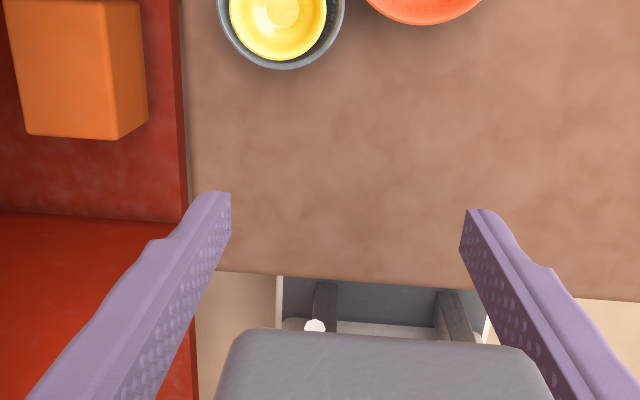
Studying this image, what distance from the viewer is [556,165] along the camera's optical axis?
1.496 ft

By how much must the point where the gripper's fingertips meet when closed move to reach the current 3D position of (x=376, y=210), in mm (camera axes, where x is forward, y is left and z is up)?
(315, -48, -3)

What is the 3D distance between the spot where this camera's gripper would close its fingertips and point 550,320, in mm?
77

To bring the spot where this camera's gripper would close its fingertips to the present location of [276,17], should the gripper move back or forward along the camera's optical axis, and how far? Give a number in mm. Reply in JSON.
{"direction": "forward", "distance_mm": 235}

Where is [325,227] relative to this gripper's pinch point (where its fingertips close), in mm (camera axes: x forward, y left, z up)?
(325, 4, -21)

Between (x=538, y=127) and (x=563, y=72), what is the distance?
5.1 centimetres

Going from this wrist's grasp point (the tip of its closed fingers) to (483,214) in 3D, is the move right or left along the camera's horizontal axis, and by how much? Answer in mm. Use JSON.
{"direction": "right", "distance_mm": 45}

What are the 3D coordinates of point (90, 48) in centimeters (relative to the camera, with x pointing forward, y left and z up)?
(74.8, 35.9, 23.7)

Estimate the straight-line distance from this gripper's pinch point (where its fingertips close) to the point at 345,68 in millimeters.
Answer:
291

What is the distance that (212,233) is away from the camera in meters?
0.143

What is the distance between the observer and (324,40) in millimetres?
387

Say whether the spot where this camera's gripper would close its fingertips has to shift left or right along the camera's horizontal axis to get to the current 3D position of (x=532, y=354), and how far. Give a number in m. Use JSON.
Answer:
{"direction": "right", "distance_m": 0.038}

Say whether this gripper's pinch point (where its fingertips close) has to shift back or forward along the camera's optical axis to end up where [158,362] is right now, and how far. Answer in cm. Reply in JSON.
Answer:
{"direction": "back", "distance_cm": 6.6}

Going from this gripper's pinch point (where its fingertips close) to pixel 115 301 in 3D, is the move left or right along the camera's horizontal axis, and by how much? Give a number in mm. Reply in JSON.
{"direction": "left", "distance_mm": 54}

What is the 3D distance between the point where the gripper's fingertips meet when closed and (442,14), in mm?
259

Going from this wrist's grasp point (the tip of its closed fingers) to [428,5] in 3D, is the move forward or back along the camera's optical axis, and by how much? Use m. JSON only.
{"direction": "forward", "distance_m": 0.217}

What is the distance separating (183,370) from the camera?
3.900 ft

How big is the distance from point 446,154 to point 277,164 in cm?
16.3

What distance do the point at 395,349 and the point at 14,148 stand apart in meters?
1.134

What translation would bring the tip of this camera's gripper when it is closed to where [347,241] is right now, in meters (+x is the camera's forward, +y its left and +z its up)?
(0.330, -0.019, -0.036)
